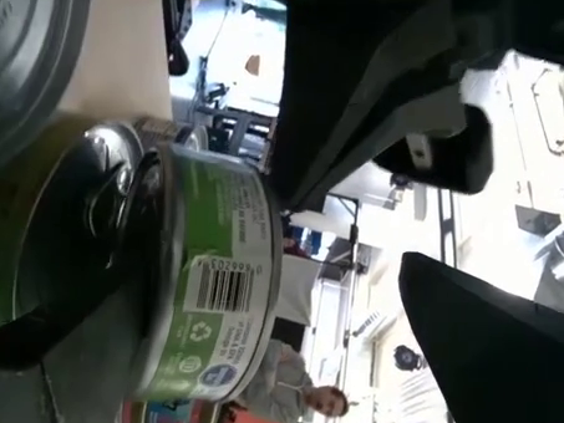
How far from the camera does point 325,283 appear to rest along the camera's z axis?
15.182 ft

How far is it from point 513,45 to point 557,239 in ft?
8.312

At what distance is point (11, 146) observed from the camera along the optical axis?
0.272ft

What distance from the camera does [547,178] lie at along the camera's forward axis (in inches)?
120.89

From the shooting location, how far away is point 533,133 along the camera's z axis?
328.6 cm

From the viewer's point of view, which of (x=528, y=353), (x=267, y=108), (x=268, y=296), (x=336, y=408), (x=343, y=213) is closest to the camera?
(x=528, y=353)

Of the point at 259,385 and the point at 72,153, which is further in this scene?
the point at 259,385

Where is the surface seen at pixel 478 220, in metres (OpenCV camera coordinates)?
(1.528, 0.071, 3.301)

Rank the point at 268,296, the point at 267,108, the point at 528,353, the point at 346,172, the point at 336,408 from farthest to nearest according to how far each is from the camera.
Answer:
the point at 267,108, the point at 336,408, the point at 346,172, the point at 268,296, the point at 528,353

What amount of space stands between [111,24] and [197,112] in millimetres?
3802

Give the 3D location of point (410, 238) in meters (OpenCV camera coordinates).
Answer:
(1.247, 0.261, 4.107)

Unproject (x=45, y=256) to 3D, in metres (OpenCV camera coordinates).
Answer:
(-0.066, 0.013, 0.108)

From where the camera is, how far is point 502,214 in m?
2.910

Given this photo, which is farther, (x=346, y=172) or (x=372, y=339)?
(x=372, y=339)

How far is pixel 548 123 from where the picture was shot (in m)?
3.191

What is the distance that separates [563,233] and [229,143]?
2462mm

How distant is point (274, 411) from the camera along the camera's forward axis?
7.884 feet

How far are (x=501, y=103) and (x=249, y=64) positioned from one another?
227.0 centimetres

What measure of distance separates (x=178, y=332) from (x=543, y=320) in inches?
3.00

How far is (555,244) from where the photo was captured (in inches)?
89.53

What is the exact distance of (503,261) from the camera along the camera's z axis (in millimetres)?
2724

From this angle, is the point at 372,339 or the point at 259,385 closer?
the point at 259,385

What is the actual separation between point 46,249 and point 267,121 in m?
3.807
